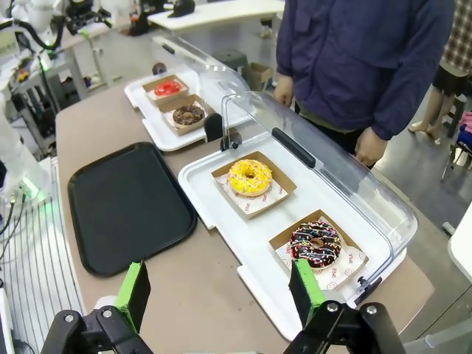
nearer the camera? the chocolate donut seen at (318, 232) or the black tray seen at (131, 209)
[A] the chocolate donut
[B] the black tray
[A] the chocolate donut
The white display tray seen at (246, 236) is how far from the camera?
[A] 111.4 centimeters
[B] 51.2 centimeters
[B] 51.2 centimeters
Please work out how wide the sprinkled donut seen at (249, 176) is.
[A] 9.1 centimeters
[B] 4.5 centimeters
[A] 9.1 centimeters
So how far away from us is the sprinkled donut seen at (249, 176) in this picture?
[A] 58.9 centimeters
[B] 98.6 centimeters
[A] 58.9 centimeters
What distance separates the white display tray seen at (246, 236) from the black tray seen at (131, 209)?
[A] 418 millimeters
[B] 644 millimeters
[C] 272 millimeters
[C] 272 millimeters
